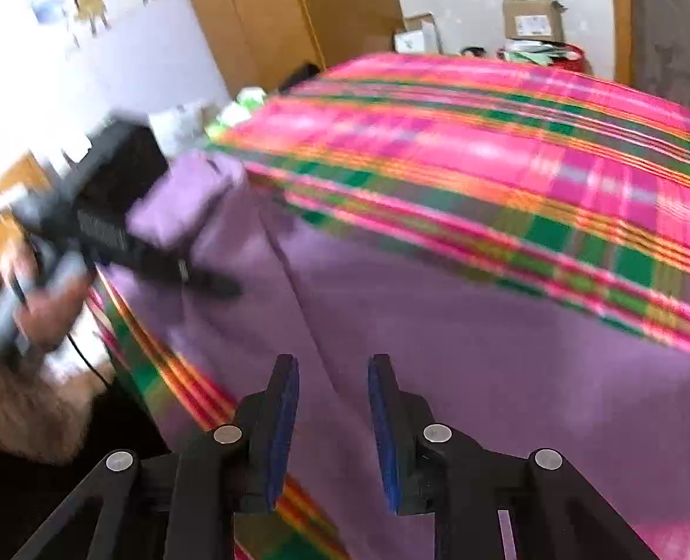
Q1. The plaid cover at <515, 159> vs the purple garment at <456, 366>: how much deeper into the scene is the first in mm? No need to be exact. Spell it out.
A1. one hundred thirty-one millimetres

Q2. Which is further into the scene, pixel <361, 296> or pixel <83, 23>?
A2. pixel <83, 23>

Q3. Which sits closer to the camera, pixel <618, 127> or pixel <114, 3>, in this frame?
A3. pixel <618, 127>

Q4. Depth reading at pixel <59, 143> in mm? No need to be exact. Spell it out.
A4. one thousand two hundred sixteen millimetres

Q5. How far is the purple garment at <456, 366> to pixel <59, 143> in mm? No need to be exact. Spell it out.
A5. one thousand eight hundred fifty-four millimetres

Q6. Which of the two, pixel <489, 52> or pixel <399, 135>, is further from the camera?
A6. pixel <489, 52>

